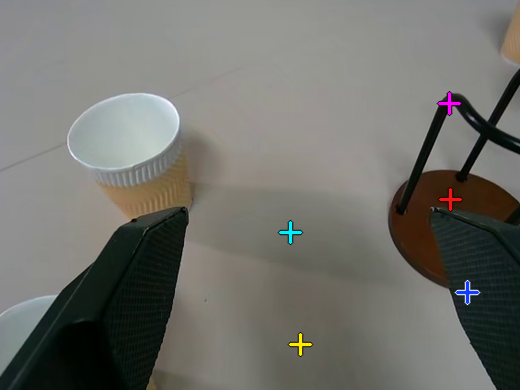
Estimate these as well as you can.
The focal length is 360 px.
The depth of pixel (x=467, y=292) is 8cm.
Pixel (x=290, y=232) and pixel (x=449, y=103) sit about 15cm from each other.
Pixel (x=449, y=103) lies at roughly 19cm from the camera.
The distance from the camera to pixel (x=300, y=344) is 23cm.
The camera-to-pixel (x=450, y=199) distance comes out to 28cm.
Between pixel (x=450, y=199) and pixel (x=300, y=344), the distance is 16cm.
